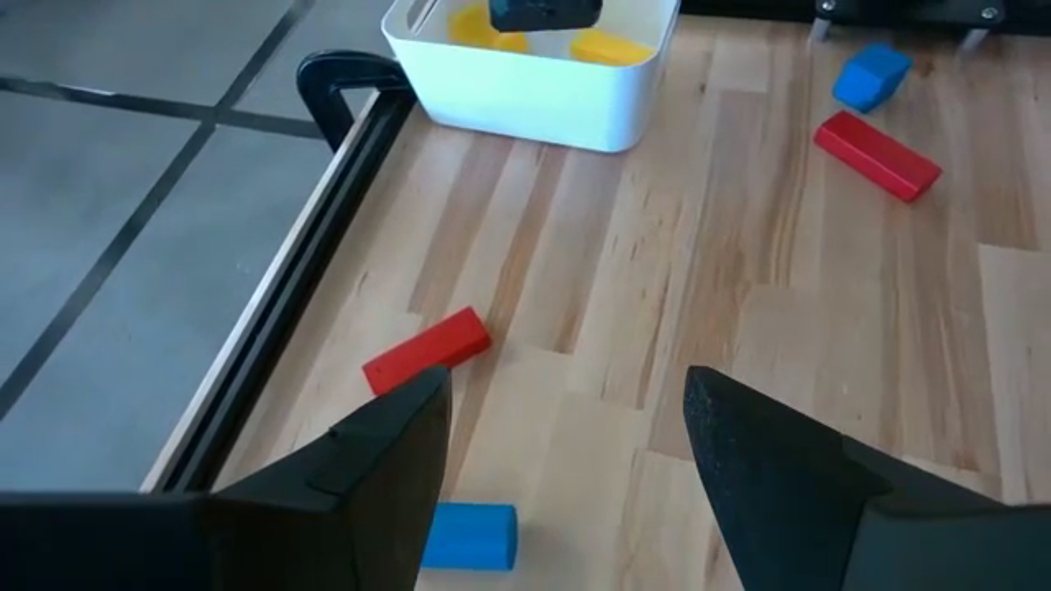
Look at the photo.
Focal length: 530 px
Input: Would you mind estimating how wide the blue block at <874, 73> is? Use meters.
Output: 0.040
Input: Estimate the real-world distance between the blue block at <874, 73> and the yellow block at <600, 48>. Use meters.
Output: 0.196
